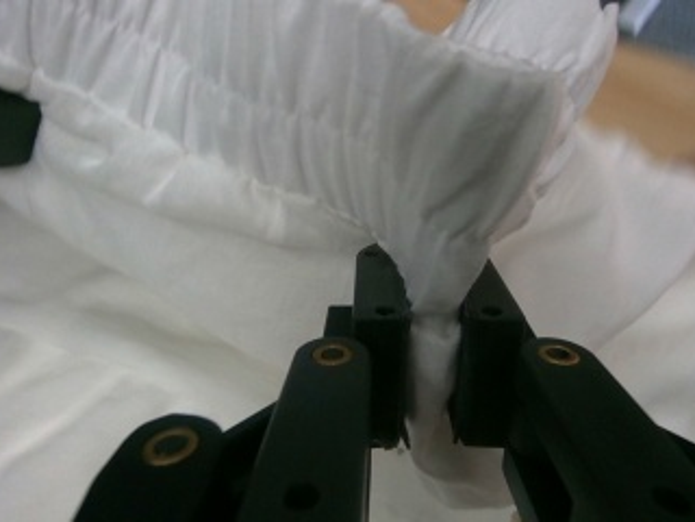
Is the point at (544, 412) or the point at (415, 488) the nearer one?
point at (544, 412)
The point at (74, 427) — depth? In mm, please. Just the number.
171
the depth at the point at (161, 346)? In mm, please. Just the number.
170
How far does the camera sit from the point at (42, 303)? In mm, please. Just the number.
185
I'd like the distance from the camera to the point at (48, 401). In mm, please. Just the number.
177
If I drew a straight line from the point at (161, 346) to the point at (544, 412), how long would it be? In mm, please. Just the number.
142
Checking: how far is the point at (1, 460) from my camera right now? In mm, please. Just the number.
167
